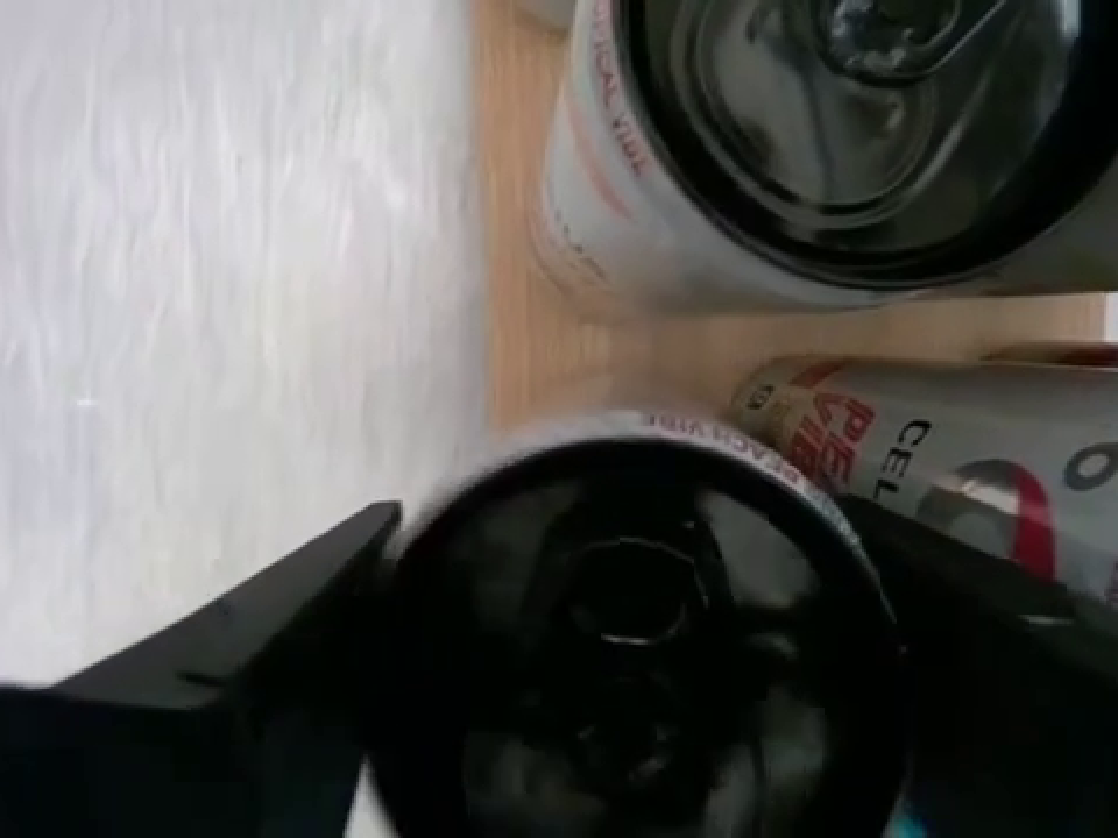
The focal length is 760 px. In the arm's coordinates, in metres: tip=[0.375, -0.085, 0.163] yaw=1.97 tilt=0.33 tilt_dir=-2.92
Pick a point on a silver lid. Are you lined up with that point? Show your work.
Silver lid: pixel (867, 103)
Going straight down, the gripper lands at: (616, 547)
Gap right in the image ≈ 0.017 m
Gap up in the image ≈ 0.049 m
Image right, in the arm's axes = (cos(yaw), sin(yaw)) = (cos(1.97), sin(1.97)) = (-0.389, 0.921)
Image up, in the arm's axes = (-sin(yaw), cos(yaw)) = (-0.921, -0.389)
Move = gap right * image right + gap up * image up = 0.017 * (-0.389, 0.921) + 0.049 * (-0.921, -0.389) = (-0.052, -0.003) m
Target = tip + move = (0.375, -0.085) + (-0.052, -0.003) = (0.323, -0.088) m
Length of the move = sqrt((-0.052)^2 + (-0.003)^2) = 0.052 m
Lined up (within 0.02 m)? 0.052 >= 0.02, so no
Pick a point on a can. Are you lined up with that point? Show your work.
Can: pixel (630, 566)
Going straight down, the gripper lands at: (616, 547)
Gap right in the image ≈ -0.003 m
Gap up in the image ≈ 0.005 m (measured parallel to the ground, though from here the point appears below the landing spot)
Image right, in the arm's axes = (cos(yaw), sin(yaw)) = (cos(1.97), sin(1.97)) = (-0.389, 0.921)
Image up, in the arm's axes = (-sin(yaw), cos(yaw)) = (-0.921, -0.389)
Move = gap right * image right + gap up * image up = -0.003 * (-0.389, 0.921) + 0.005 * (-0.921, -0.389) = (-0.003, -0.005) m
Target = tip + move = (0.375, -0.085) + (-0.003, -0.005) = (0.372, -0.090) m
Length of the move = sqrt((-0.003)^2 + (-0.005)^2) = 0.006 m
Lined up (within 0.02 m)? 0.006 < 0.02, so yes
